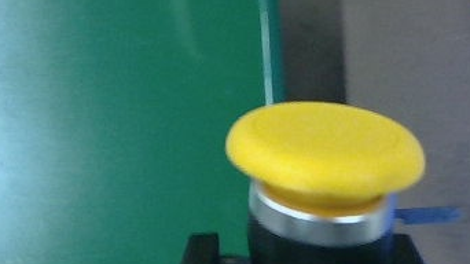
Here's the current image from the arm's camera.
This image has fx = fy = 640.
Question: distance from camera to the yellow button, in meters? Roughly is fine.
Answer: Approximately 0.13 m.

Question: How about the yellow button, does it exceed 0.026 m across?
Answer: Yes.

